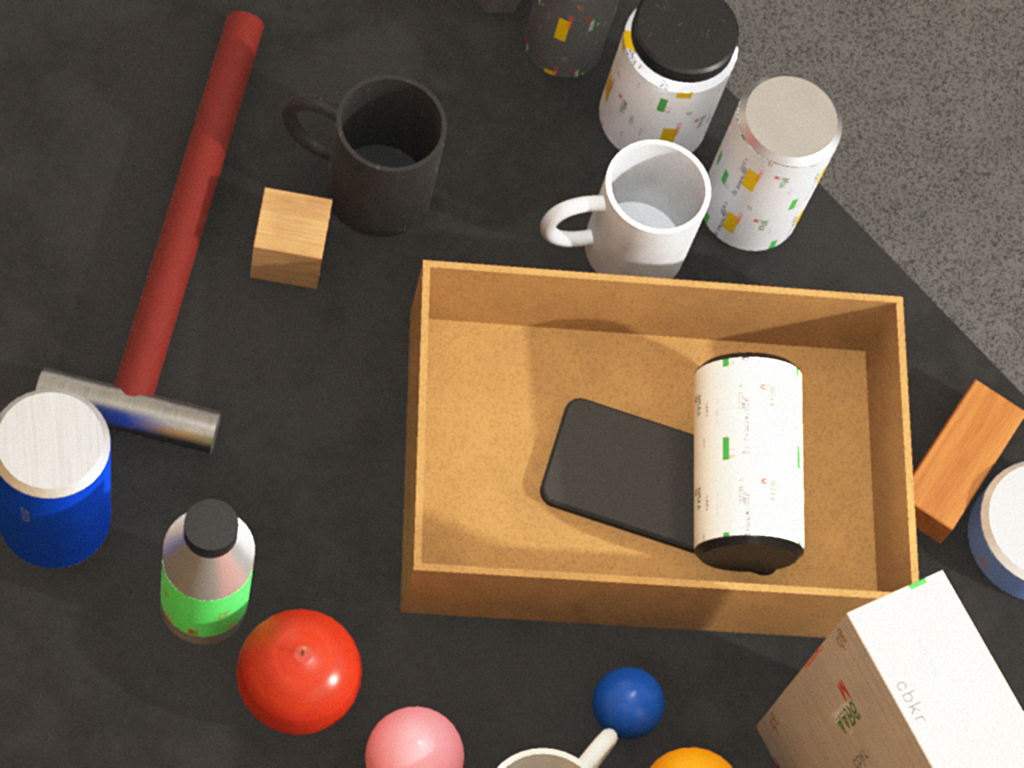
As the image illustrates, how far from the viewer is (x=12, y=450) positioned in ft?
4.580

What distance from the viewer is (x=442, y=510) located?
154.6 centimetres

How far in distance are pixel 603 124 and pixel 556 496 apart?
26.9 cm

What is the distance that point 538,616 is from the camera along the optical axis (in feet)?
4.994

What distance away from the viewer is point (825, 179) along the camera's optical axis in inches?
97.59

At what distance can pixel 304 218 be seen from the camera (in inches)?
61.82

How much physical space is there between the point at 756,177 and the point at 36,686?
535 mm

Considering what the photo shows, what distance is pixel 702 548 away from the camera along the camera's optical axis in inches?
59.43

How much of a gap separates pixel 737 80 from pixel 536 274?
1021 millimetres

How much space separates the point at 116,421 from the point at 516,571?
0.263 metres

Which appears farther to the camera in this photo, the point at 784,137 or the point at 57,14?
the point at 57,14

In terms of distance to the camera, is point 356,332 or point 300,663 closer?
point 300,663

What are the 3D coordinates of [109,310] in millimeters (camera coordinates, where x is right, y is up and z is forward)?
(-251, 46, 1573)

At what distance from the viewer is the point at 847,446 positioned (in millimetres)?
1603

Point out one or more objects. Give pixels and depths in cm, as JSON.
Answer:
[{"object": "can", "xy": [54, 478], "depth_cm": 139.3}, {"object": "mug", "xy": [647, 197], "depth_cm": 164.6}]

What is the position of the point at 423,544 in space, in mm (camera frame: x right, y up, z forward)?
(-54, -98, 1535)

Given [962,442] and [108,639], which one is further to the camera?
[962,442]

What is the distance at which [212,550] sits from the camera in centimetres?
137.9
